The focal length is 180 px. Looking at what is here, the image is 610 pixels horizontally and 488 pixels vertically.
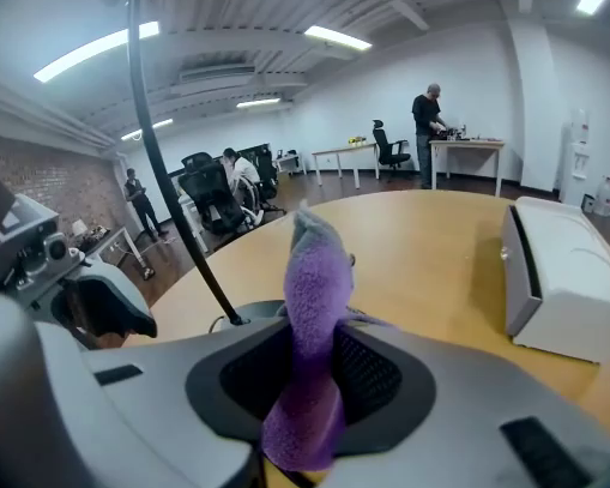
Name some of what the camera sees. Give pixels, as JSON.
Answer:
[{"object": "lamp stem", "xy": [149, 136]}, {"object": "cloth", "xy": [314, 320]}]

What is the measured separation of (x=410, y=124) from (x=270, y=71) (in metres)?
3.284

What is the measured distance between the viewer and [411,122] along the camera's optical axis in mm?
2442

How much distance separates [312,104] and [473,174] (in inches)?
159.31

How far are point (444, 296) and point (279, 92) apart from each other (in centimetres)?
629.8

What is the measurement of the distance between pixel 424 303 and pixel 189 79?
3806 mm

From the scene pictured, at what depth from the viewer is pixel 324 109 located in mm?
3721

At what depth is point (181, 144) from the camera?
3911 millimetres

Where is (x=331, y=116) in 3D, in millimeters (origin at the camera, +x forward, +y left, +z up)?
(3676, -613, 3043)

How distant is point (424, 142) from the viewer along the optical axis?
1.935 meters

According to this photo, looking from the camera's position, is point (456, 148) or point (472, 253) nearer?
point (472, 253)

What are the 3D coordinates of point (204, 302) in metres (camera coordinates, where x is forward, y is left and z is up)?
(0.297, 0.180, -0.107)

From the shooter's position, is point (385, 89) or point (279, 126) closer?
point (385, 89)

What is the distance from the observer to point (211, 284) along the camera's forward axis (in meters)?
0.175

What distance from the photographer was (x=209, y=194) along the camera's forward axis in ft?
5.296

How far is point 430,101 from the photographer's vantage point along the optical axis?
1653 mm

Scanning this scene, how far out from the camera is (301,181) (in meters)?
4.478

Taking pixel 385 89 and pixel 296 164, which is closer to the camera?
pixel 385 89
